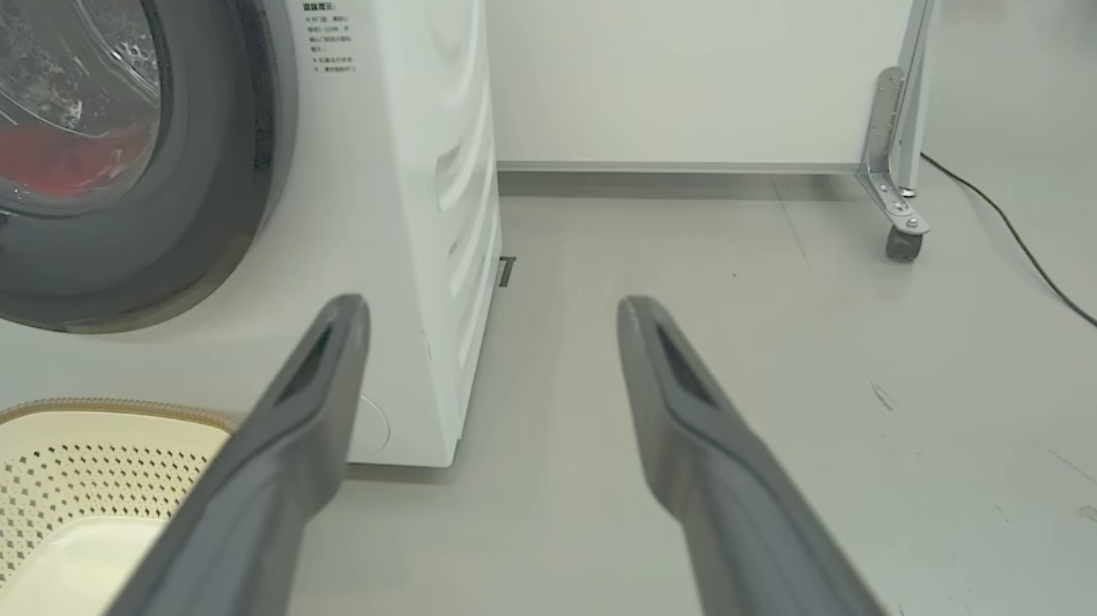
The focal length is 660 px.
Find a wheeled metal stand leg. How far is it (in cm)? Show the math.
Pixel: (908, 230)
Endpoints: (875, 92), (901, 260)
Span in the image = √((901 − 875)² + (260 − 92)²) = 170 px
Actual span ≈ 24.0 cm
Distance from the camera = focal length × actual span ÷ span in the image = 660 × 24.0 ÷ 170 = 93.2 cm
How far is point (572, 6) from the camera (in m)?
0.908
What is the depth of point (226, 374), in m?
0.577
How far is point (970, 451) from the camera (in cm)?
61.4
